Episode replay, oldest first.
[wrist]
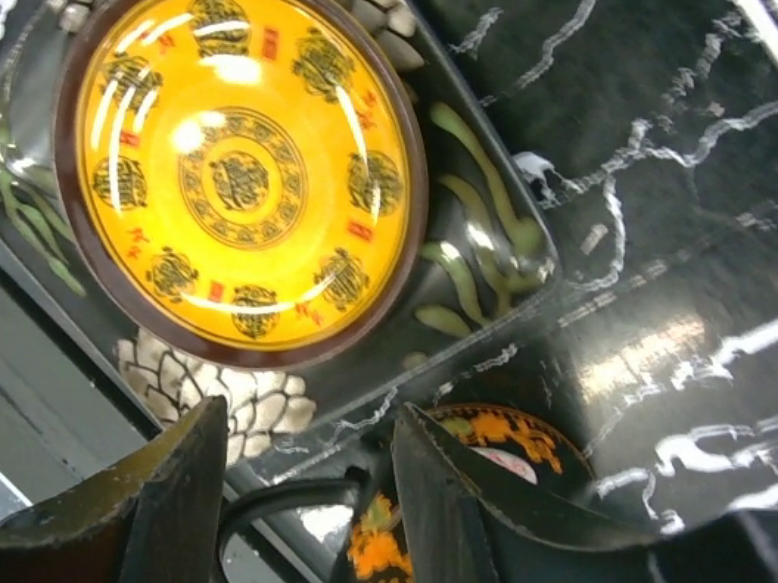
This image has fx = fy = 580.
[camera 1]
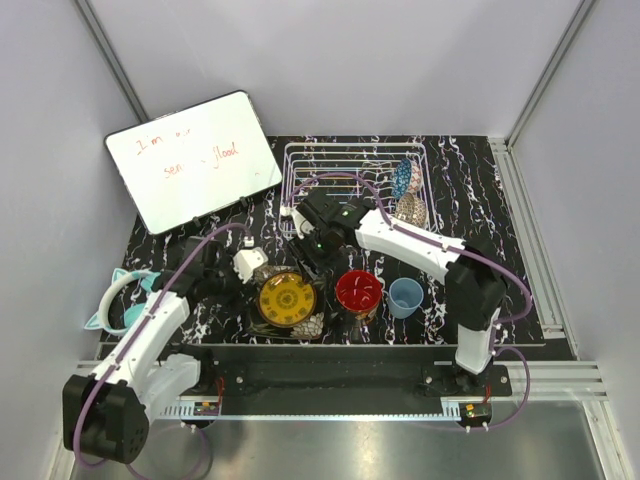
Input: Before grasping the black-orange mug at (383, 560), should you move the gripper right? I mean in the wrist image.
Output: yes
